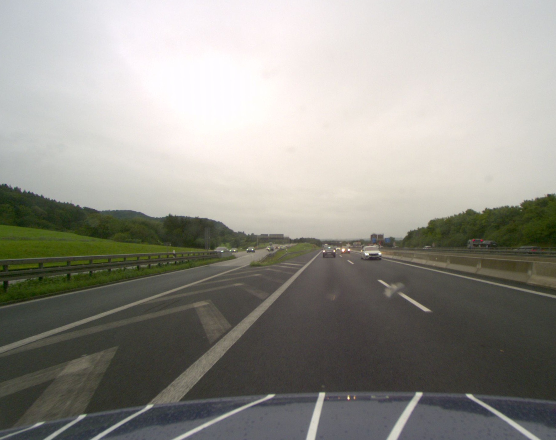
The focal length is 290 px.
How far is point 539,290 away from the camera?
26.7ft

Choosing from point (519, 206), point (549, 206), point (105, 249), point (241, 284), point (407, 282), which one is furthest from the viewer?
point (519, 206)

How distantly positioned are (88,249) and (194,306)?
40.7 meters

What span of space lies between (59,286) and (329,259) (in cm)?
2454

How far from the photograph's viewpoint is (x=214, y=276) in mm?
17505

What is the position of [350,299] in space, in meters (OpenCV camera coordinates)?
(2.28, 2.42, 8.33)

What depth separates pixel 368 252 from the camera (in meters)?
29.7

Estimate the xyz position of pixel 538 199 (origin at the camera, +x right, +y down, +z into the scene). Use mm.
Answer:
(64027, -5227, 61839)

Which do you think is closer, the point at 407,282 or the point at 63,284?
the point at 407,282

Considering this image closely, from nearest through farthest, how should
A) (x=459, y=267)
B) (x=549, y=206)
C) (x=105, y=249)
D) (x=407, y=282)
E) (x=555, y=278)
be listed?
(x=555, y=278)
(x=407, y=282)
(x=459, y=267)
(x=105, y=249)
(x=549, y=206)

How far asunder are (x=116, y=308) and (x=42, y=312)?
1.89 metres

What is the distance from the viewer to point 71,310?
9.15 m

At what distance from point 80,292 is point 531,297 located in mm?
16403

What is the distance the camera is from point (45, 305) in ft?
33.3

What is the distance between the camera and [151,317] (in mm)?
7579

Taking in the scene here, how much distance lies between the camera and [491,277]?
10832 millimetres

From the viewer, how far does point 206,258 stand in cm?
3061

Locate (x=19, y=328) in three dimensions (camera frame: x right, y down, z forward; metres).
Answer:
(-5.70, 2.49, 7.29)

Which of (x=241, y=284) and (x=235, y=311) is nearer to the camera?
(x=235, y=311)

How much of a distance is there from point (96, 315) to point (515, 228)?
271ft

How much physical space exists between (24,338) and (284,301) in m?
5.70

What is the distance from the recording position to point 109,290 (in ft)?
42.3

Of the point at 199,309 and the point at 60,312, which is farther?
the point at 60,312
